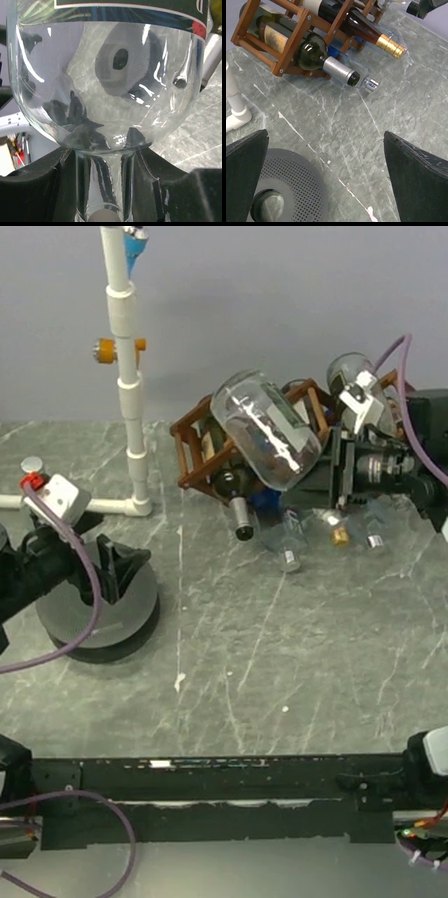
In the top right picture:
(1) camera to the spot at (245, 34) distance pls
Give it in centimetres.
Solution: 40.2
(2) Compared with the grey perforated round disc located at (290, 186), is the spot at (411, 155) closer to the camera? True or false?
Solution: True.
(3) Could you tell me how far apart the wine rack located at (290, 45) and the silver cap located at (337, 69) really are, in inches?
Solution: 3.7
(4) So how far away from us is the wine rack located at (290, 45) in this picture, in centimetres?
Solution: 34.4
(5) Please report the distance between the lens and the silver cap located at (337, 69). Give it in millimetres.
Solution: 373
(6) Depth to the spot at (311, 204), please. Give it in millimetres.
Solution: 331
